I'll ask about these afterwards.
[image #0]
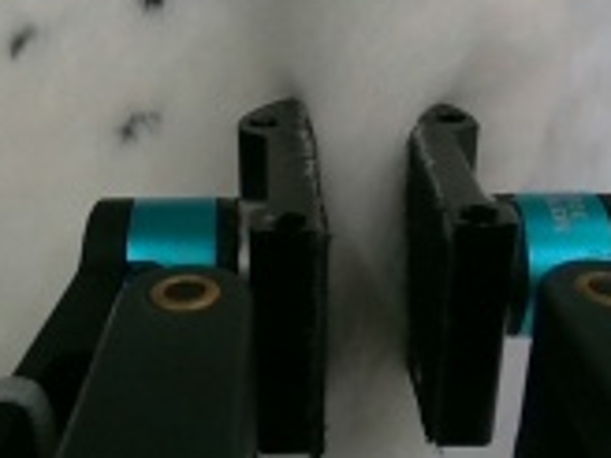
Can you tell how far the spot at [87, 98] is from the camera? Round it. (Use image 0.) 15 centimetres.
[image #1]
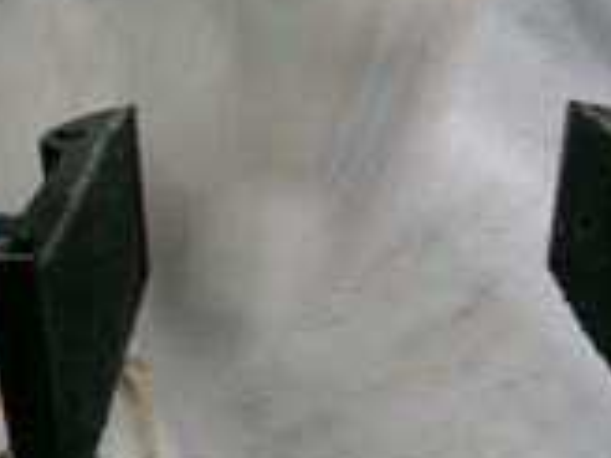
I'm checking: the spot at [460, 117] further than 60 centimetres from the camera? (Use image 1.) No.
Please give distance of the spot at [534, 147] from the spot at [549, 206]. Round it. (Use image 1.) 2 centimetres.
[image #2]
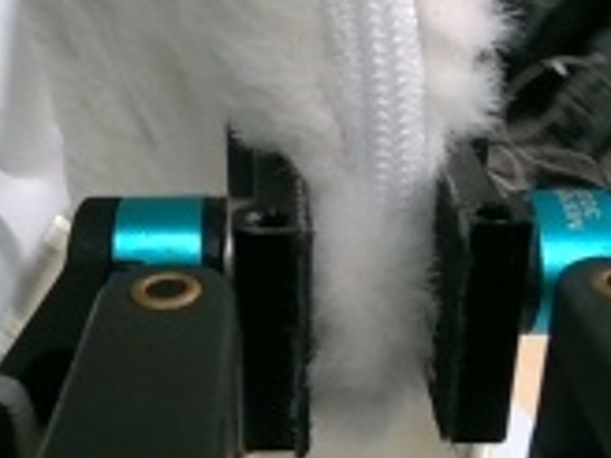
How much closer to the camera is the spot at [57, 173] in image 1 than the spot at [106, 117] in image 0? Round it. 5 centimetres.
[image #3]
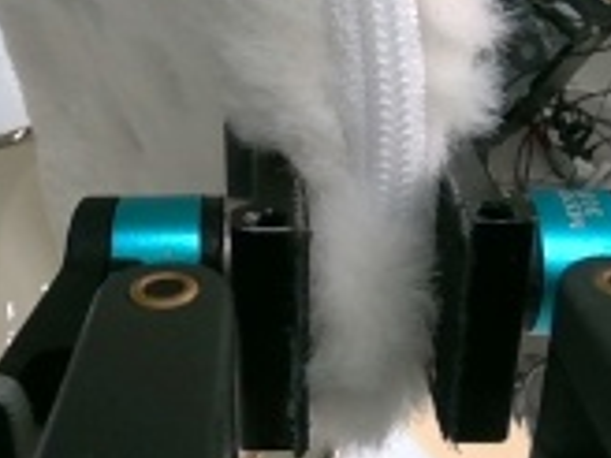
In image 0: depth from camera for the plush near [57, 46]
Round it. 15 centimetres.
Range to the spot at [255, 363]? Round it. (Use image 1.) 19 centimetres.
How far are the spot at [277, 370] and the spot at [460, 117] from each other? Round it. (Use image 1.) 10 centimetres.
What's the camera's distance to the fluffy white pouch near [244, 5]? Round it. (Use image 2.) 10 centimetres.
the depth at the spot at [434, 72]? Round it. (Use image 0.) 12 centimetres.
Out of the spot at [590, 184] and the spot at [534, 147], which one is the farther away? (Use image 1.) The spot at [534, 147].
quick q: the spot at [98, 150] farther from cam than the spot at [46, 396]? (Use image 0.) Yes.
